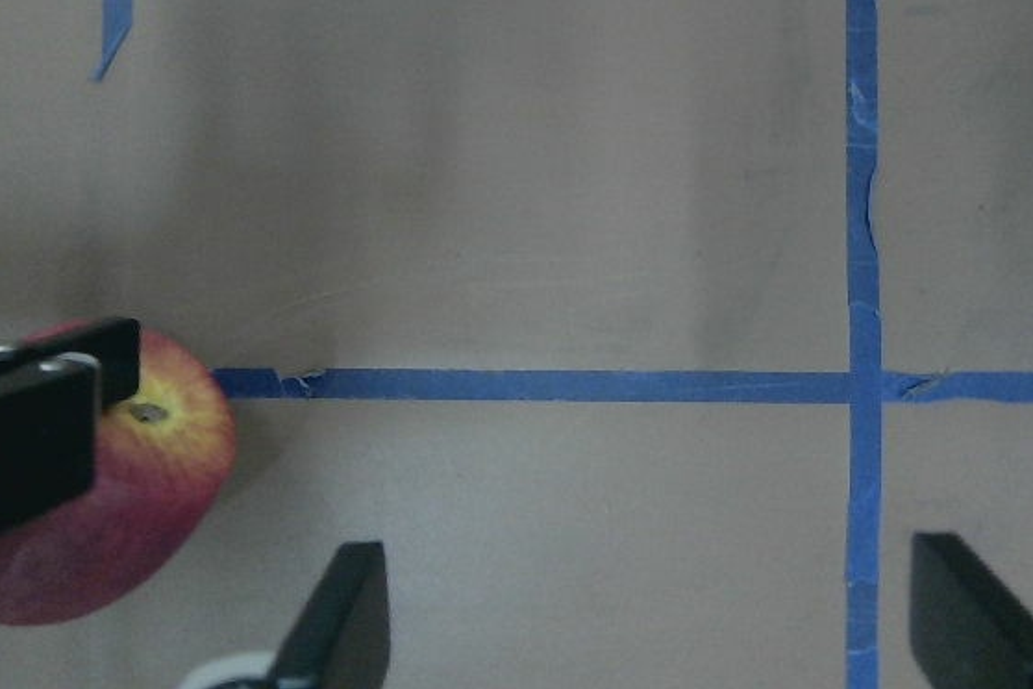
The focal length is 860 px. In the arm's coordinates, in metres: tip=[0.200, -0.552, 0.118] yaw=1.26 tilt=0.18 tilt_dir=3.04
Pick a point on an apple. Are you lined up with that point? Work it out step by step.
Apple: at (54, 569)
Where the gripper would land: (633, 448)
Offset right in the image ≈ -0.135 m
Offset up in the image ≈ -0.011 m
Image right, in the arm's axes = (cos(yaw), sin(yaw)) = (cos(1.26), sin(1.26)) = (0.306, 0.952)
Image up, in the arm's axes = (-sin(yaw), cos(yaw)) = (-0.952, 0.306)
Move = offset right × image right + offset up × image up = -0.135 × (0.306, 0.952) + (-0.011) × (-0.952, 0.306) = (-0.031, -0.132) m
Target = tip + move = (0.200, -0.552) + (-0.031, -0.132) = (0.169, -0.684) m
Distance to move = √((-0.031)² + (-0.132)²) = 0.136 m
Lined up (within 0.02 m)? 0.136 ≥ 0.02, so no
